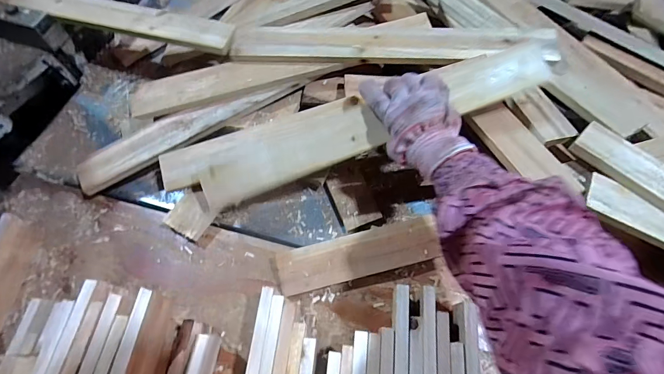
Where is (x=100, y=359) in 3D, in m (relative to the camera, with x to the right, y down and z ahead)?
(-0.233, 0.174, 0.344)

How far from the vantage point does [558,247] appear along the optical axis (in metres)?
0.237

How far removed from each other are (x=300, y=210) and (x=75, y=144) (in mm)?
430

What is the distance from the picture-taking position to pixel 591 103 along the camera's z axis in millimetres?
506

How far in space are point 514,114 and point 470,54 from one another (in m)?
0.111

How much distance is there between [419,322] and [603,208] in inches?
10.51

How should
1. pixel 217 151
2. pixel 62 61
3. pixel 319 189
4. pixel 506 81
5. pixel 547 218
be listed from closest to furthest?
pixel 547 218, pixel 506 81, pixel 217 151, pixel 319 189, pixel 62 61

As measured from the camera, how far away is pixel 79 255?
0.517 metres

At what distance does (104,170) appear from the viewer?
0.535 metres

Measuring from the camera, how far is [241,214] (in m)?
0.547

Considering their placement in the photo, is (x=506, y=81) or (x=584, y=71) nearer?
(x=506, y=81)

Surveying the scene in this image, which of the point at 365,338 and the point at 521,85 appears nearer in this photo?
the point at 365,338

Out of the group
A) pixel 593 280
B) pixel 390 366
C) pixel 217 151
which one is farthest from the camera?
pixel 217 151

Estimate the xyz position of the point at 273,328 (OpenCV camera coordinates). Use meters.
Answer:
(-0.070, 0.168, 0.406)

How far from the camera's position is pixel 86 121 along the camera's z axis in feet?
2.093

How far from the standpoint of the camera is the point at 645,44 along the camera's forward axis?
63.8cm

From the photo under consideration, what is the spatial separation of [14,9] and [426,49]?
702 mm

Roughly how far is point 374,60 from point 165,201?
0.411 metres

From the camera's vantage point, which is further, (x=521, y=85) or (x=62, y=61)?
(x=62, y=61)

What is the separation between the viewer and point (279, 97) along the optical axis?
1.864ft

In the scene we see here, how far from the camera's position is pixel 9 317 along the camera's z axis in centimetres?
47.6

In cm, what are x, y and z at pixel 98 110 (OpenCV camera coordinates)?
(-44.3, -14.5, 64.9)

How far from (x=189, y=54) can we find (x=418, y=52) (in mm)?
454
